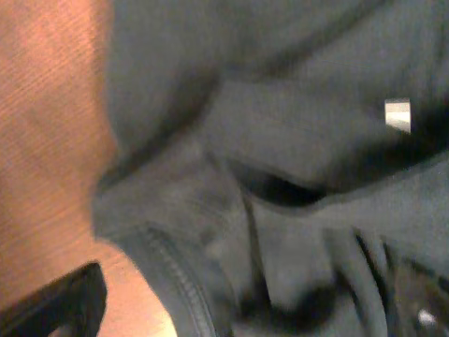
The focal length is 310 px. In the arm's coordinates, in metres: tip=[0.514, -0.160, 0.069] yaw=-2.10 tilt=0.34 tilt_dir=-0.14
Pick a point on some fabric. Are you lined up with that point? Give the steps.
Fabric: pixel (267, 173)
Spot straight below the gripper: (269, 212)
Gap right in the image ≈ -0.002 m
Gap up in the image ≈ 0.021 m
Image right, in the arm's axes = (cos(yaw), sin(yaw)) = (cos(-2.10), sin(-2.10)) = (-0.505, -0.863)
Image up, in the arm's axes = (-sin(yaw), cos(yaw)) = (0.863, -0.505)
Move = gap right * image right + gap up * image up = -0.002 * (-0.505, -0.863) + 0.021 * (0.863, -0.505) = (0.019, -0.009) m
Goal = tip + move = (0.514, -0.160) + (0.019, -0.009) = (0.533, -0.169) m
Distance to move = sqrt(0.019^2 + (-0.009)^2) = 0.021 m
Lined up (within 0.02 m)? 0.021 >= 0.02, so no
